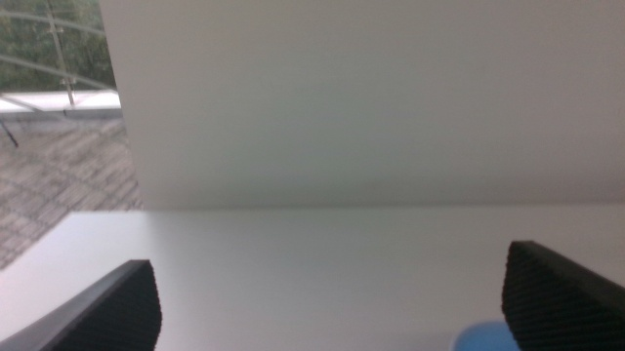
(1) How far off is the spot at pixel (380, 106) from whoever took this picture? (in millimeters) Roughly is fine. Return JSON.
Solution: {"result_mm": 618}
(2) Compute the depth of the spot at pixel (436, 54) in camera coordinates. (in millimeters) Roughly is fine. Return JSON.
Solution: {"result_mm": 584}
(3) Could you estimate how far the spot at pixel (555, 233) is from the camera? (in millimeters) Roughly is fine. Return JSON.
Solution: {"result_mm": 551}
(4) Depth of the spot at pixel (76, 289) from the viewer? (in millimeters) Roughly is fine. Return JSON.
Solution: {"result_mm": 484}
